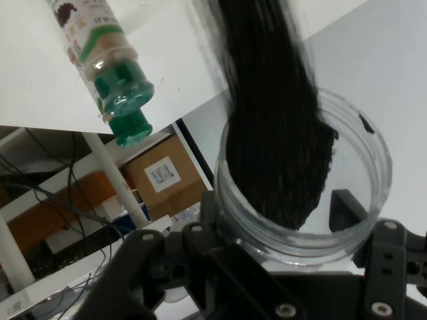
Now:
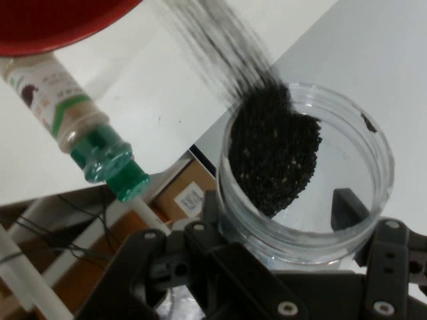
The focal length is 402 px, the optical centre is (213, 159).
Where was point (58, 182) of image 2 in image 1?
[50, 116]
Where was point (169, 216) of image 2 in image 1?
[136, 184]
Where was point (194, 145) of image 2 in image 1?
[181, 119]
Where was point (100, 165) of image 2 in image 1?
[124, 98]
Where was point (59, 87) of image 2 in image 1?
[97, 13]
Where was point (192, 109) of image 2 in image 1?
[194, 80]
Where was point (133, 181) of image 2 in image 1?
[136, 129]
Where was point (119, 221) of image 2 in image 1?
[86, 177]
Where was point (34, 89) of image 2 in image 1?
[73, 8]
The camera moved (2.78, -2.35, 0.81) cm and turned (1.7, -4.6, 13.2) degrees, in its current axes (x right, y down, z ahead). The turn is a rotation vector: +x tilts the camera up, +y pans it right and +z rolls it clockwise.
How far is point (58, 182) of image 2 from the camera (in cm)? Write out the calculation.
Same point in image 1: (50, 116)
Lens distortion: small
Without the rotation = (50, 116) rotated by (-1.7, 4.6, -13.2) degrees = (82, 163)
Parallax in x = 82 - 58 = 24 px
Pixels from centre = 82 - 213 = -131 px
Depth = (focal length × move right - pixels from centre × move ahead) / parallax = (402 × 2.78 - (-131) × 0.81) / 24 = (1117.56 - (-106.11)) / 24 = 1223.67 / 24 = 51.0 cm
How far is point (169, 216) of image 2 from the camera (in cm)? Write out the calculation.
Same point in image 1: (136, 184)
Lens distortion: small
Without the rotation = (136, 184) rotated by (-1.7, 4.6, -13.2) degrees = (178, 209)
Parallax in x = 178 - 169 = 9 px, too small to triangulate
Depth ≈ 140.8 cm
